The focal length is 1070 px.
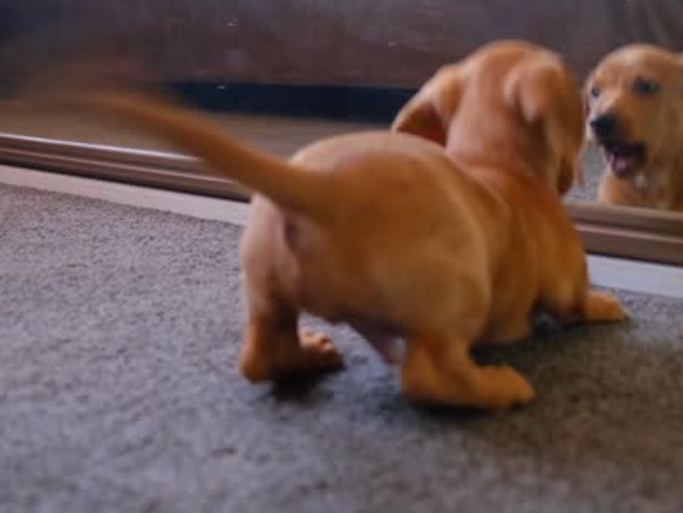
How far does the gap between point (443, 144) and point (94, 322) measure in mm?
309

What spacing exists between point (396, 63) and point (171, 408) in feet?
5.19

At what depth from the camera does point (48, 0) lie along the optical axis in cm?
209

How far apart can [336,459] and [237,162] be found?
173mm

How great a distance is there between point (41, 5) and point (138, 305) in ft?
4.48

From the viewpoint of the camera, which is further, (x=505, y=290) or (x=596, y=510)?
(x=505, y=290)

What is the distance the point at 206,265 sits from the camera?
105 cm

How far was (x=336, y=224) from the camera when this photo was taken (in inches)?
24.2

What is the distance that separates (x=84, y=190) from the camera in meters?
1.44

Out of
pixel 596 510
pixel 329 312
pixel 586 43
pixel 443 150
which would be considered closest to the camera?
pixel 596 510

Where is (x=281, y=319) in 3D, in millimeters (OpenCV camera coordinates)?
(-38, 40, 673)

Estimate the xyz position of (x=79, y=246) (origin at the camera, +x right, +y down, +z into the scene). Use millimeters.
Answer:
(-273, -11, 1099)

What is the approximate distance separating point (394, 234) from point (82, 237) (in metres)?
0.61

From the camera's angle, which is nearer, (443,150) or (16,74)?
(443,150)

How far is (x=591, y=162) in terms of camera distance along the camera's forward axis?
1.13 meters

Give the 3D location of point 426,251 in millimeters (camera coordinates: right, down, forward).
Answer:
(50, -3, 629)

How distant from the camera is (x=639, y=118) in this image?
3.63 feet

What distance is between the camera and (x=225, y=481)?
22.0 inches

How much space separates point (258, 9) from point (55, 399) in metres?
1.84

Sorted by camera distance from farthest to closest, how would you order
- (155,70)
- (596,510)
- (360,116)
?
(360,116) > (155,70) > (596,510)

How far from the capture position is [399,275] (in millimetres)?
619

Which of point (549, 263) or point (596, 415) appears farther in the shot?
point (549, 263)

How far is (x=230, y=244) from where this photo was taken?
1149mm
